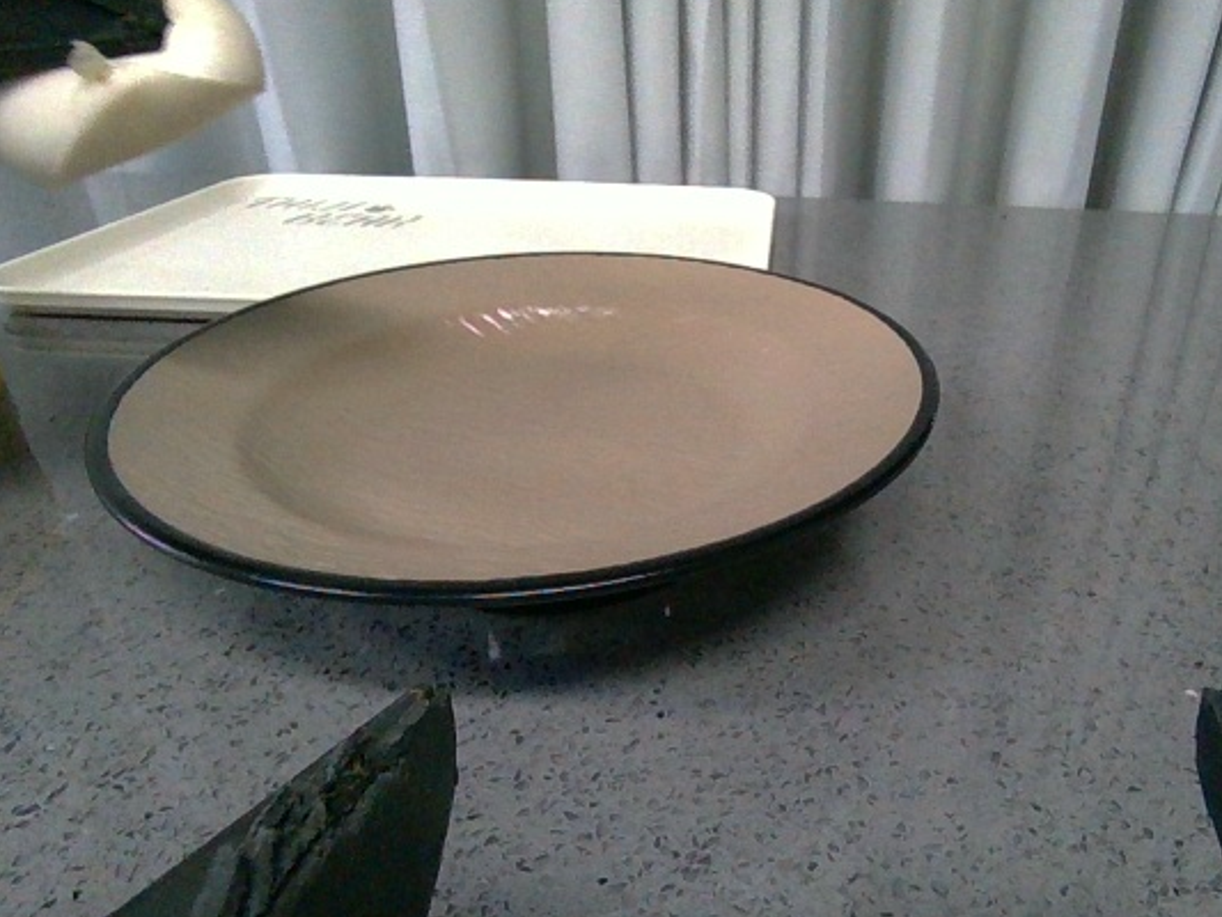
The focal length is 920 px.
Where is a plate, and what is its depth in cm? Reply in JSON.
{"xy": [526, 418], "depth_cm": 29.4}
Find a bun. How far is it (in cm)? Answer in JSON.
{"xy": [124, 85], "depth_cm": 23.7}
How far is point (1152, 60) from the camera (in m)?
0.630
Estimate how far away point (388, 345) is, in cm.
30.6
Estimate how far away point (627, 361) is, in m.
0.322
